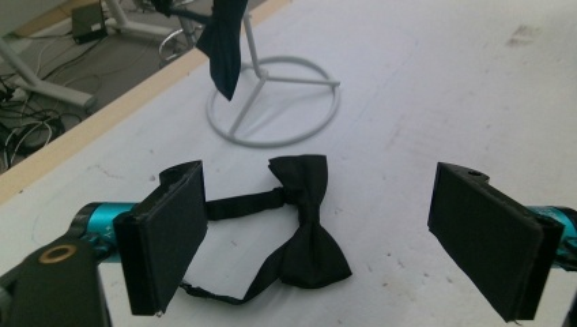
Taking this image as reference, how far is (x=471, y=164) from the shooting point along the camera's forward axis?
0.238 m

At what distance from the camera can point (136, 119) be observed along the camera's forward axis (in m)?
0.309

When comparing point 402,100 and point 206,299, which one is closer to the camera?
point 206,299

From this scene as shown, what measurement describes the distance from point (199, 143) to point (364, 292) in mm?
191

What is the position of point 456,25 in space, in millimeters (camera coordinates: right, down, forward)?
(206, -170, 360)

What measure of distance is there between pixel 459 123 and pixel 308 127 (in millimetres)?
136

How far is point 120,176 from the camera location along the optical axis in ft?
0.868

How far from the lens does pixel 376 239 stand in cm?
20.8

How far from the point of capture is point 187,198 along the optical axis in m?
0.084

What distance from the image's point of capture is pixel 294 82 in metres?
0.322

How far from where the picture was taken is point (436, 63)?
320 millimetres

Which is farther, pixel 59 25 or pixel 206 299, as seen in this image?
pixel 59 25

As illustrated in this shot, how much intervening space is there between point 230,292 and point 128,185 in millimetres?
136

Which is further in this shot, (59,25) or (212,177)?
(59,25)

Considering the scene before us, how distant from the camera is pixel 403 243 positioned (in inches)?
8.04

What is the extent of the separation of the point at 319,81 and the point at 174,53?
4.609ft

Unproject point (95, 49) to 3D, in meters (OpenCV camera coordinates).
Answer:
(-1.106, -0.652, 1.681)

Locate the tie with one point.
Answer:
(308, 230)
